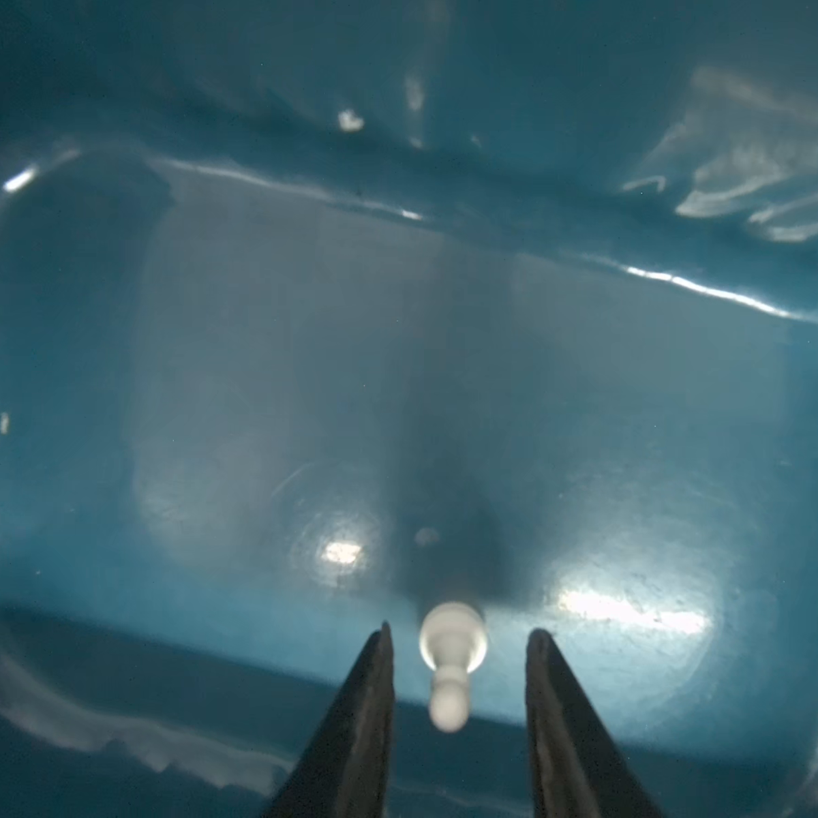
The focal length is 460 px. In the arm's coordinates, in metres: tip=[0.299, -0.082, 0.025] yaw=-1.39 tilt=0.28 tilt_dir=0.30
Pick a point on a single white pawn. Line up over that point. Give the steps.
Single white pawn: at (451, 658)
Where the gripper would land: (459, 625)
Gap right in the image ≈ -0.002 m
Gap up in the image ≈ -0.005 m
Image right, in the arm's axes = (cos(yaw), sin(yaw)) = (cos(-1.39), sin(-1.39)) = (0.180, -0.984)
Image up, in the arm's axes = (-sin(yaw), cos(yaw)) = (0.984, 0.180)
Move = gap right × image right + gap up × image up = -0.002 × (0.180, -0.984) + (-0.005) × (0.984, 0.180) = (-0.005, 0.001) m
Goal = tip + move = (0.299, -0.082) + (-0.005, 0.001) = (0.294, -0.081) m
Distance to move = √((-0.005)² + 0.001²) = 0.005 m
Lined up before moving (within 0.02 m)? 0.005 < 0.02, so yes
